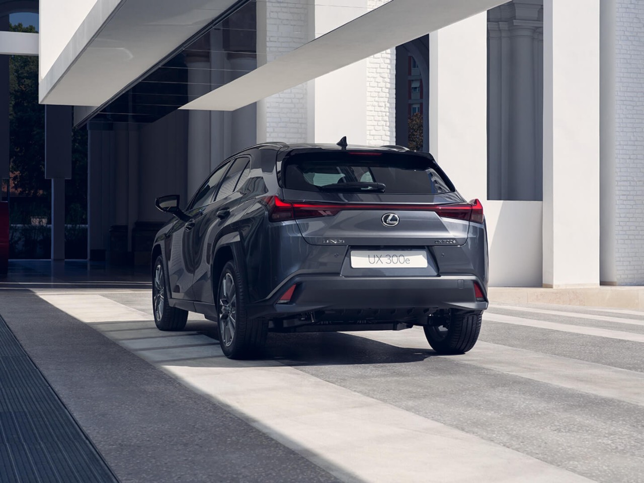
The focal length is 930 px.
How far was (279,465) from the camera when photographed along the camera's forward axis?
3.69 meters

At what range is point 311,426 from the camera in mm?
4434

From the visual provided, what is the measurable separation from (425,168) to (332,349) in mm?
1773

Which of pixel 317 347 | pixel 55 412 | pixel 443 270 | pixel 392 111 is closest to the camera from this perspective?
pixel 55 412

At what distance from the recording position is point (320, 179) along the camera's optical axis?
638 cm

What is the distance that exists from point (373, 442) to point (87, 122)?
24034 mm

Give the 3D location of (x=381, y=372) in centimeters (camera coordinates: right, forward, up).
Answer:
(40, 621, -88)

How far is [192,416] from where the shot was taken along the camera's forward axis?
4.65 meters

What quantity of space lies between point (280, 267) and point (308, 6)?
604cm

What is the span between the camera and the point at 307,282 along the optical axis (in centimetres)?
605

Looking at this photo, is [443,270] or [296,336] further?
[296,336]

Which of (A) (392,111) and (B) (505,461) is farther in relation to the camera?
(A) (392,111)

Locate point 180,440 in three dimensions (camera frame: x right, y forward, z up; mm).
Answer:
(-628, 4121, -888)

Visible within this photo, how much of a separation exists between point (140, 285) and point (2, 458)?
46.9 feet

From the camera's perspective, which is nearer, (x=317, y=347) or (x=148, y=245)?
(x=317, y=347)

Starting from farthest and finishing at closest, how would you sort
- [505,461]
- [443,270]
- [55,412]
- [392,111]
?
[392,111]
[443,270]
[55,412]
[505,461]

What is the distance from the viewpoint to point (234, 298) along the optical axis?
662 cm

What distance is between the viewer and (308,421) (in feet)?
14.9

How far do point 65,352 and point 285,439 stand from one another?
347cm

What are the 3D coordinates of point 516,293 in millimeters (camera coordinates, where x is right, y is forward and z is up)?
(3442, 16344, -919)

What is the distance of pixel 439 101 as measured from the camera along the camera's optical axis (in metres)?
16.5

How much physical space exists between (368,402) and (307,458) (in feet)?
4.27

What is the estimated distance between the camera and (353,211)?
6152mm
